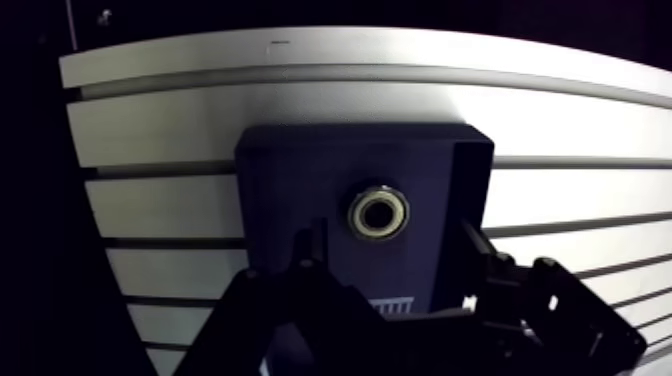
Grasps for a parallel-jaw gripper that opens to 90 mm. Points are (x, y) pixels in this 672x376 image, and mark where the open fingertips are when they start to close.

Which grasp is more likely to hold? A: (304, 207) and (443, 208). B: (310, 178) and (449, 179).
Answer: A

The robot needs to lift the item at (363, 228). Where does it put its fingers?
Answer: [[329, 224], [423, 192]]

